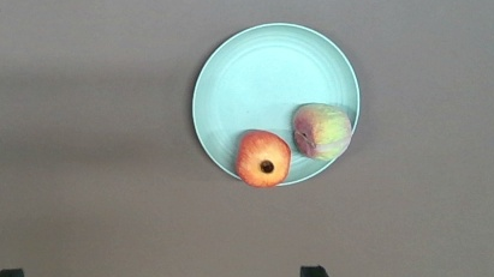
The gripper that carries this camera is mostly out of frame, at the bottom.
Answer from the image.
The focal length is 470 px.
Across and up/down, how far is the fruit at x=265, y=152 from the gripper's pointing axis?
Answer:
10.6 centimetres right, then 4.8 centimetres down
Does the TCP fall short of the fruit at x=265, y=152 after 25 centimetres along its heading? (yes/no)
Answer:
yes
